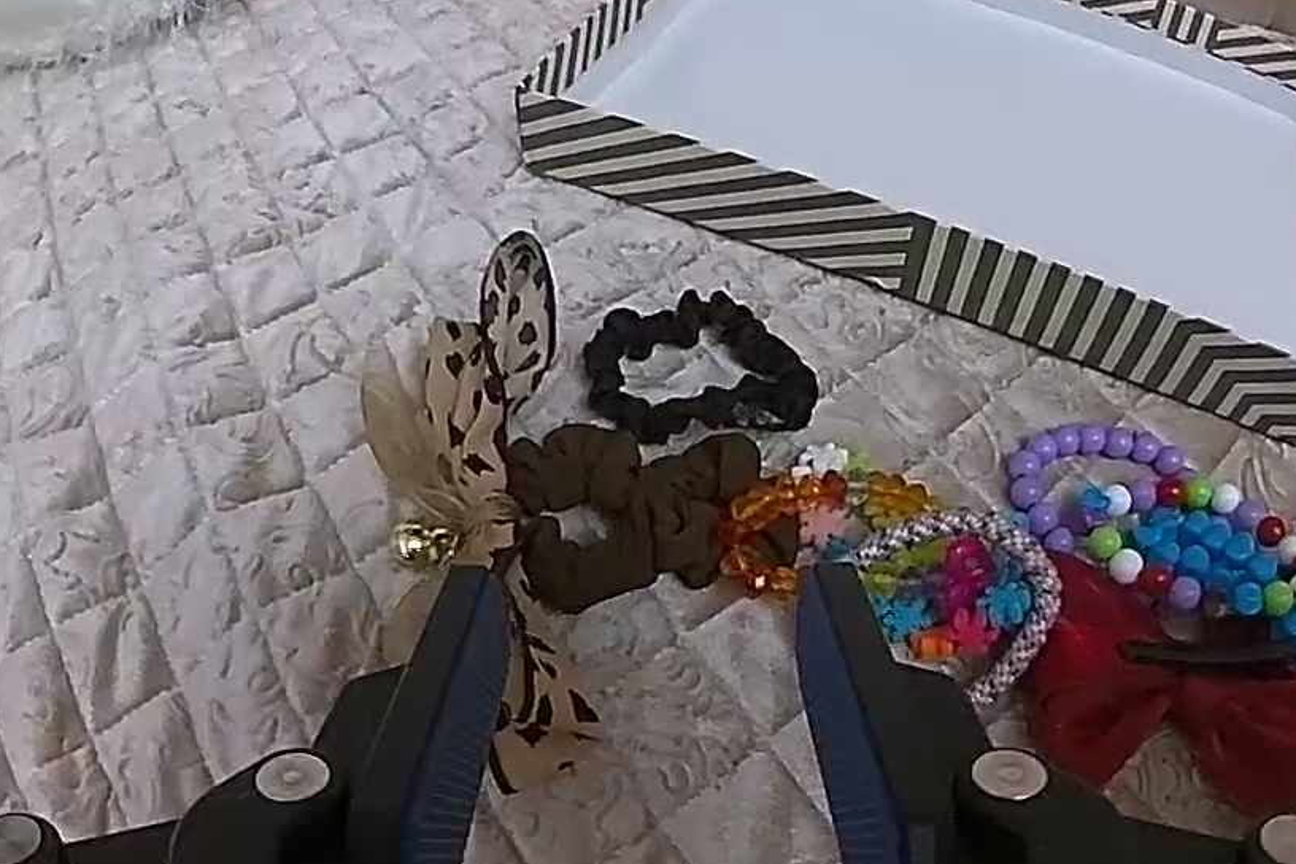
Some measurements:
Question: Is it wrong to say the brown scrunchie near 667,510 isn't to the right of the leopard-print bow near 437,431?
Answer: yes

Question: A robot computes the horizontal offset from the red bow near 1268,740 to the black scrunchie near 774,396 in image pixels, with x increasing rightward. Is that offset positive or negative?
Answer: negative

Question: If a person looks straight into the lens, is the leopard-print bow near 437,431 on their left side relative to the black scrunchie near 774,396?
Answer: no

